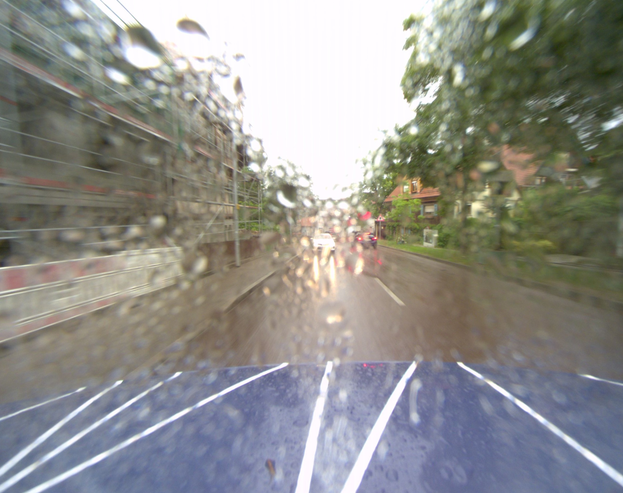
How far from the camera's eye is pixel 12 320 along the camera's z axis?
19.2ft

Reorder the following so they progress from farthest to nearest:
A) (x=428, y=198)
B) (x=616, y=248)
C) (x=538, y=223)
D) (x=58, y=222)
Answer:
1. (x=428, y=198)
2. (x=538, y=223)
3. (x=616, y=248)
4. (x=58, y=222)

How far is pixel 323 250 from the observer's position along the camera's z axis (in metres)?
18.7

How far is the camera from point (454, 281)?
10757 millimetres

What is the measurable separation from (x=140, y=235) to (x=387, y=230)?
1176 inches

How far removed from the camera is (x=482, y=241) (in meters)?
16.5

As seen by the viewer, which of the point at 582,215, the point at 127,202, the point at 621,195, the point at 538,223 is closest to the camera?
the point at 621,195

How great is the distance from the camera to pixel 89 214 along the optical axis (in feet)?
29.2

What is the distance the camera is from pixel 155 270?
250 inches

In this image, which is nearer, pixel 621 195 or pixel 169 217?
pixel 621 195

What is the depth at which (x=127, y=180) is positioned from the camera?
32.9 feet

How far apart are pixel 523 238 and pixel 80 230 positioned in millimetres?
23002

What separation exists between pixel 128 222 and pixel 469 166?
46.1 ft

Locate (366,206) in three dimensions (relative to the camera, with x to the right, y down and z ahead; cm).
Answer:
(841, -602, 3738)

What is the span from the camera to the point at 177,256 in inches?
287

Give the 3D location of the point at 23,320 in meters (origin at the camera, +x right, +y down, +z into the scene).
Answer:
(-5.94, 1.51, 5.83)

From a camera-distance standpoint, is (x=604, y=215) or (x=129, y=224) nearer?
(x=129, y=224)

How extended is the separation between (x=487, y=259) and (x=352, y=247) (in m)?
15.6

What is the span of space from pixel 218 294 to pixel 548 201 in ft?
66.1

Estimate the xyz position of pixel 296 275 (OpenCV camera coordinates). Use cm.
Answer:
(-53, 111, 1006)

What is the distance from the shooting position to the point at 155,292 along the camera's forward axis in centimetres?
630

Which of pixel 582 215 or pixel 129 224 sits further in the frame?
pixel 582 215

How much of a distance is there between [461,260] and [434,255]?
6.67 feet
